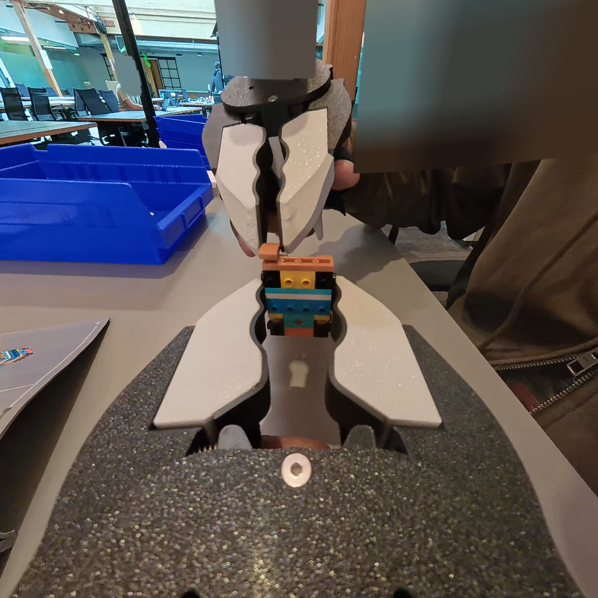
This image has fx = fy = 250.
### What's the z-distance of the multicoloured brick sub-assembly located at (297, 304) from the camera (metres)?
Approximately 0.122 metres.

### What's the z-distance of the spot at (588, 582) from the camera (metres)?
Approximately 0.120 metres.

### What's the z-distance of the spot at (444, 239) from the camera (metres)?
Approximately 2.253 metres.

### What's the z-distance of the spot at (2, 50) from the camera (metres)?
Approximately 4.486 metres.

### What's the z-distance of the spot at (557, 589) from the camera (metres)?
Approximately 0.039 metres.

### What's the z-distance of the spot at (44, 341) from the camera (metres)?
Approximately 0.214 metres.

